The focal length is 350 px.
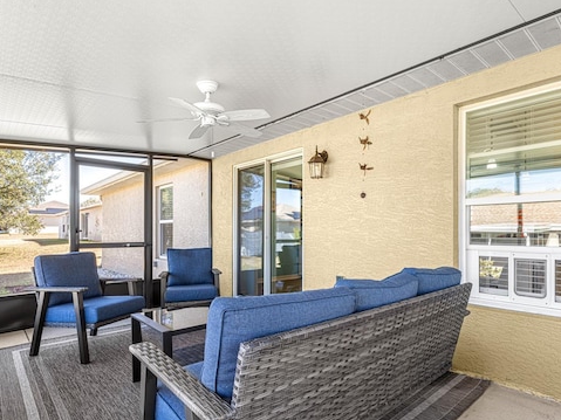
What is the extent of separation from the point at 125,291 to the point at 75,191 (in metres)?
1.59

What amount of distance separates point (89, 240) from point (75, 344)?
5.87ft

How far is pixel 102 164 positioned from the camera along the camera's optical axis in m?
5.16

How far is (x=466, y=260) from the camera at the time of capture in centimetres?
285

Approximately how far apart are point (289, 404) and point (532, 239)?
88.0 inches

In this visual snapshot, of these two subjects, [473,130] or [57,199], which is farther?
[57,199]

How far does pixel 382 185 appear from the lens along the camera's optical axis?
3.39 meters

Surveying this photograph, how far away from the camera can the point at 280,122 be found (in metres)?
4.07

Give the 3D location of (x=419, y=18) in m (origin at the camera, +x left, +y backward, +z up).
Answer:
(-0.82, -2.07, 1.12)

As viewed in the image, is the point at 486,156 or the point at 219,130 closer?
the point at 486,156

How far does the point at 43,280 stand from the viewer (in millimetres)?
3476

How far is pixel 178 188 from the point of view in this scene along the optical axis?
618cm

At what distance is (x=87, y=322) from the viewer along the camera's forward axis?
3.21 m

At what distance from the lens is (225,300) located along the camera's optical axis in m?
1.29

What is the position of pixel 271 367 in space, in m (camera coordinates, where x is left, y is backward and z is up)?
(0.03, -1.24, -0.57)

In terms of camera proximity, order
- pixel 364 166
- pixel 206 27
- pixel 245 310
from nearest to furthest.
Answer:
pixel 245 310 → pixel 206 27 → pixel 364 166

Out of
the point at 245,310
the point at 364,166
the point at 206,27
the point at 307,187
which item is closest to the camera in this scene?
the point at 245,310

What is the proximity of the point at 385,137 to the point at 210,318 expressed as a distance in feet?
8.89

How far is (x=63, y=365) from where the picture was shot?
304 cm

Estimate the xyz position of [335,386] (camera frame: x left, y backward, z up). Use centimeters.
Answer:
(-25, -153, -79)

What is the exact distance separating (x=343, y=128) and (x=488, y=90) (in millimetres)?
1479

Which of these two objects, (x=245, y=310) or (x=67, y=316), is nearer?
(x=245, y=310)

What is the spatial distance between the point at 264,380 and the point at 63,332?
12.5 ft
